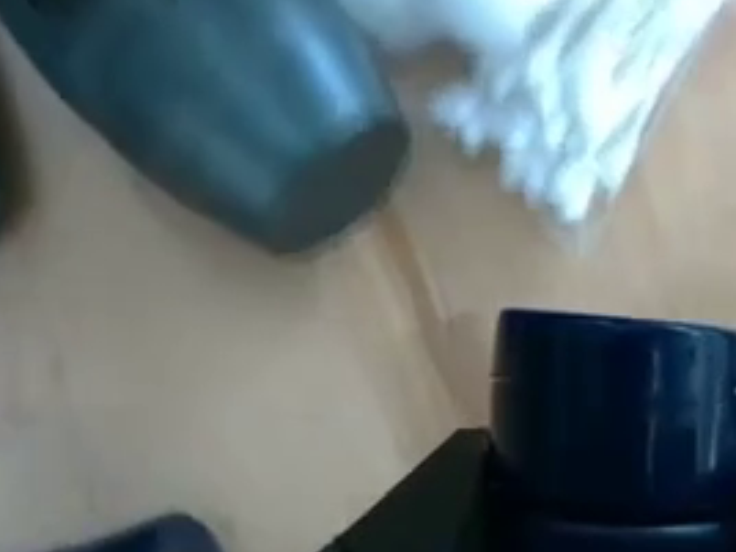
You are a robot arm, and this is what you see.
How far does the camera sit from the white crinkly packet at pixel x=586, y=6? 166 mm.
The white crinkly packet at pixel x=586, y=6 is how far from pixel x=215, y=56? 69 mm.
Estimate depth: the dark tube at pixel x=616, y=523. 78 mm.
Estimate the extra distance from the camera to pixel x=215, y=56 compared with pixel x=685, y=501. 67 mm.
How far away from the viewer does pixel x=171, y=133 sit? 149 mm.
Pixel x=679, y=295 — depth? 167 mm.
